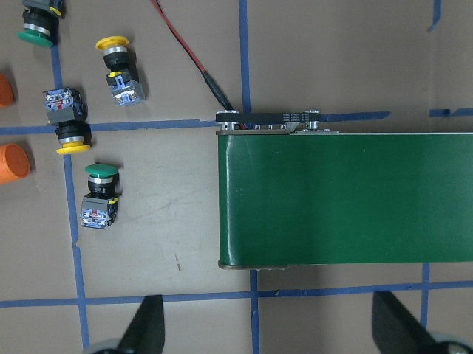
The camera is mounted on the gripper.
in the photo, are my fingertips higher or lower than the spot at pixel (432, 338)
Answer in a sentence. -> The fingertips are higher in the photo.
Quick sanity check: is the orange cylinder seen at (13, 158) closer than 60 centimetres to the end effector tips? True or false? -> True
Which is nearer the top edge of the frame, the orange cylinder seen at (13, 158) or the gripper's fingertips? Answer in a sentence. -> The orange cylinder seen at (13, 158) is nearer the top of the frame than the gripper's fingertips.
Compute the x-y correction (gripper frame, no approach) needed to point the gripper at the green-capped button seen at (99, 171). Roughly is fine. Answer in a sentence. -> It's 19 centimetres left and 4 centimetres up in the gripper's frame.
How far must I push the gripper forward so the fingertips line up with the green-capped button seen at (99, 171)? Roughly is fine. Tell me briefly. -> Still 27 centimetres.
